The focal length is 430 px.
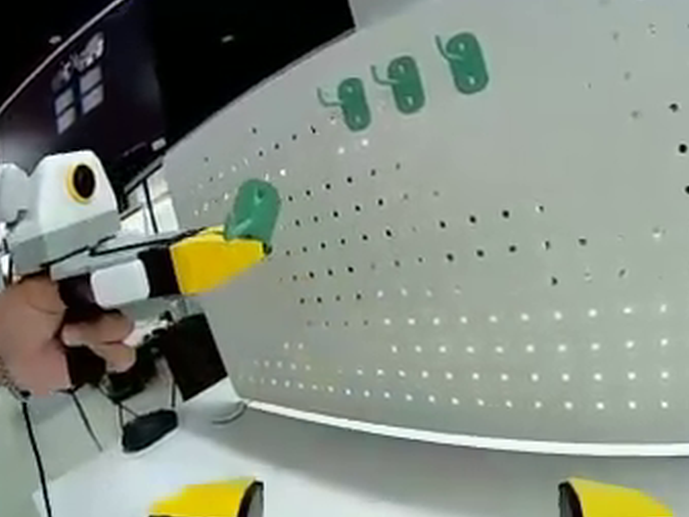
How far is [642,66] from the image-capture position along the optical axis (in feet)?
0.652

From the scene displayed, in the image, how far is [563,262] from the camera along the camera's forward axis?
0.268m

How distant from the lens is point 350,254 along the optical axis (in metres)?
0.388

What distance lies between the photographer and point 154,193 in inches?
247.70

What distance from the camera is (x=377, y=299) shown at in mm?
383

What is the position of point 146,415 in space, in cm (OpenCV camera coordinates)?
(-30.9, 23.1, 58.0)

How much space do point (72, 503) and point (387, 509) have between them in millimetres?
420

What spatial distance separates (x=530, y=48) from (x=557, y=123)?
2.14 inches

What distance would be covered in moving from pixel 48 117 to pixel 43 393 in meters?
0.800

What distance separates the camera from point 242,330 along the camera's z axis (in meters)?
0.543

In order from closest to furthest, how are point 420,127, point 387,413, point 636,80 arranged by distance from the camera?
1. point 636,80
2. point 420,127
3. point 387,413

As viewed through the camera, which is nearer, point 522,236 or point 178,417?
point 522,236

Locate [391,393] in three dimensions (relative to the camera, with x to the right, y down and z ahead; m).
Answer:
(0.044, 0.132, 0.407)

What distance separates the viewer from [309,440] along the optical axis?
1.498 feet

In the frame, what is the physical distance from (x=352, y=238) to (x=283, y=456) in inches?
9.89

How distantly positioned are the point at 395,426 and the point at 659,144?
0.350m

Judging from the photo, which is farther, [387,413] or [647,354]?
[387,413]

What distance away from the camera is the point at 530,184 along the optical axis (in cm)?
27.0

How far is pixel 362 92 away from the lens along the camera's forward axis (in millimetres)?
333

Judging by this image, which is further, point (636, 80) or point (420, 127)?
point (420, 127)

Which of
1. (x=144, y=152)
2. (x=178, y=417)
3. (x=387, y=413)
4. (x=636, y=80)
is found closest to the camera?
(x=636, y=80)

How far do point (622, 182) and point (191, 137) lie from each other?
47.1cm

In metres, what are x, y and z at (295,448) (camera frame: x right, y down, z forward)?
(-0.059, 0.209, 0.446)
